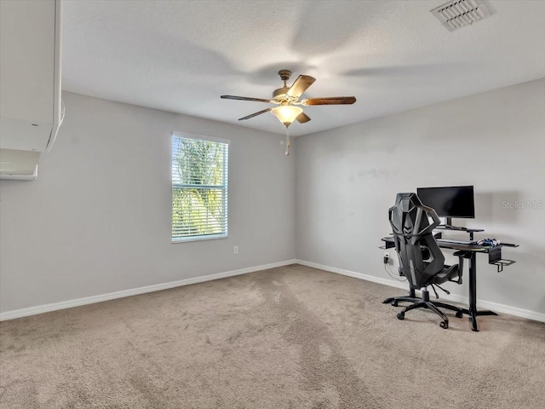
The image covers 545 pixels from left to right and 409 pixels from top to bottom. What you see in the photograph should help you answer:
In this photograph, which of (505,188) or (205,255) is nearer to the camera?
(505,188)

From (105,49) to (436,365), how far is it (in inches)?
143

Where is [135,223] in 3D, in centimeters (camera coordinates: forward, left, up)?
(398, 180, -25)

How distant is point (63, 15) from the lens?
2.07 metres

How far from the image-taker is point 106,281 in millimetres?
3752

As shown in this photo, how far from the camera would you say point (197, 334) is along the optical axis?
2.77 m

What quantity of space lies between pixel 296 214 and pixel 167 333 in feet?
11.7

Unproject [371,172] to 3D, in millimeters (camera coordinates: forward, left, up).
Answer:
(4629, -1522, 490)

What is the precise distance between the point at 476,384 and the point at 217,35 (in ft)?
10.1

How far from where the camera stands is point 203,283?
14.8 feet

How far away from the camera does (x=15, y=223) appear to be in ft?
10.5

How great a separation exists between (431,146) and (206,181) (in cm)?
320

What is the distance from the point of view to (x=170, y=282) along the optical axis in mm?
4273

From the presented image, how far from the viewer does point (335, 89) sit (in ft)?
11.1

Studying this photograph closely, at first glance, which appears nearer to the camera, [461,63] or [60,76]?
[60,76]

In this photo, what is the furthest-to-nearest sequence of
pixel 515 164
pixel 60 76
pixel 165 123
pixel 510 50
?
1. pixel 165 123
2. pixel 515 164
3. pixel 510 50
4. pixel 60 76

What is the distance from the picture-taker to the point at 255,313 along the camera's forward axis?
3289mm

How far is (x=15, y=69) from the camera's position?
2.43 ft

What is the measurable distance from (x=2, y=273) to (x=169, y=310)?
1.74 meters

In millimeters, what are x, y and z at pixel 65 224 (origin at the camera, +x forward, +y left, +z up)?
(3496, 2392, -232)

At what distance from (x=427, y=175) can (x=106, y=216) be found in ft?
13.7

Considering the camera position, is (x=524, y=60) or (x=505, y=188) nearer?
(x=524, y=60)

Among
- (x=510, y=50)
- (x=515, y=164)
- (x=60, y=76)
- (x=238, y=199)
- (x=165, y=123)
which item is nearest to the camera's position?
(x=60, y=76)
